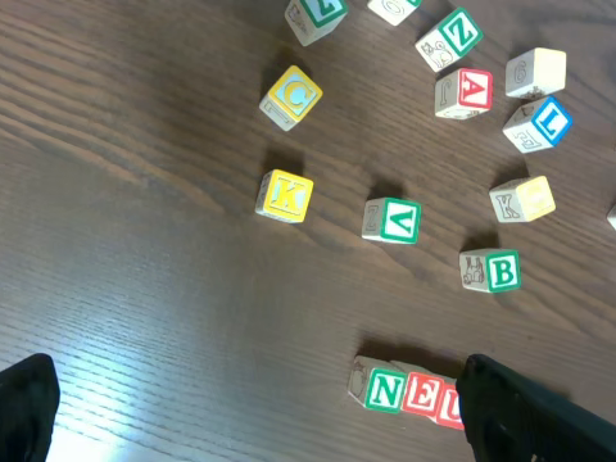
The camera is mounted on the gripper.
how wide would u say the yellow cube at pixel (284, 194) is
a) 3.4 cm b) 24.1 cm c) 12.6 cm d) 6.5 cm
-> a)
